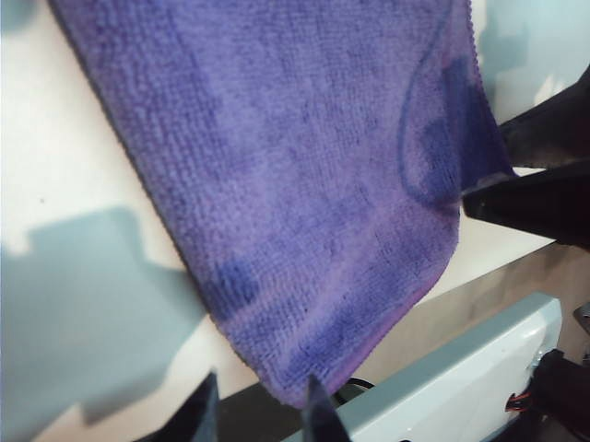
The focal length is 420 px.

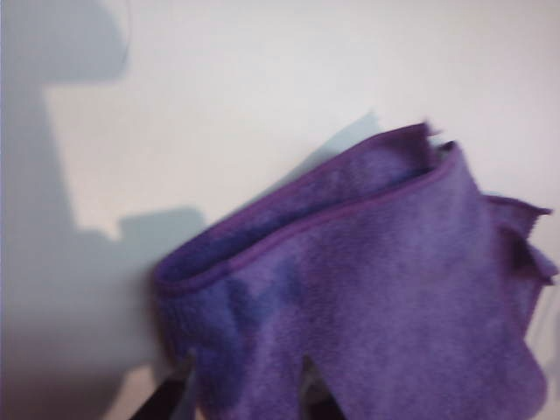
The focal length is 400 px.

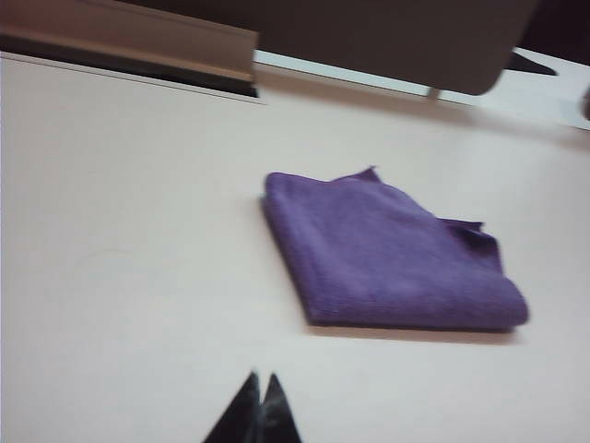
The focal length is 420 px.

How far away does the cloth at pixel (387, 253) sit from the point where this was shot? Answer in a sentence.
The distance from the camera to the cloth at pixel (387, 253) is 0.327 m.

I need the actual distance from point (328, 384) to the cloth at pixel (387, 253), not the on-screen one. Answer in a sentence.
The distance separating point (328, 384) and the cloth at pixel (387, 253) is roughly 0.123 m.

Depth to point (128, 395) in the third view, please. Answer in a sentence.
Point (128, 395) in the third view lies at roughly 0.205 m from the camera.

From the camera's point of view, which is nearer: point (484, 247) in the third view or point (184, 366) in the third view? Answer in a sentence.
Between point (484, 247) in the third view and point (184, 366) in the third view, the one more in the foreground is point (184, 366) in the third view.

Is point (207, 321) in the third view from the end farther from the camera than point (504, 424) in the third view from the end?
No.

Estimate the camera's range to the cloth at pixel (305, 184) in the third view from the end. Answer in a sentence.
The camera is separated from the cloth at pixel (305, 184) in the third view from the end by 0.143 m.

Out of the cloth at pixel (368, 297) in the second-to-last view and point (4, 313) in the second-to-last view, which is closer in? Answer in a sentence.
Comparing how far the cloth at pixel (368, 297) in the second-to-last view and point (4, 313) in the second-to-last view are from the camera, the nearer is point (4, 313) in the second-to-last view.

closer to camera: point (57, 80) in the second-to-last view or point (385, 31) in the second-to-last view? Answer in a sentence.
The nearer to the camera, of point (57, 80) in the second-to-last view and point (385, 31) in the second-to-last view, is point (57, 80) in the second-to-last view.

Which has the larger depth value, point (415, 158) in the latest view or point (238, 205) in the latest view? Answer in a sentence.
Seen from the camera, of point (415, 158) in the latest view and point (238, 205) in the latest view the further one is point (415, 158) in the latest view.

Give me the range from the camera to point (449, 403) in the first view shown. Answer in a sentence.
The range from the camera to point (449, 403) in the first view shown is 0.308 m.

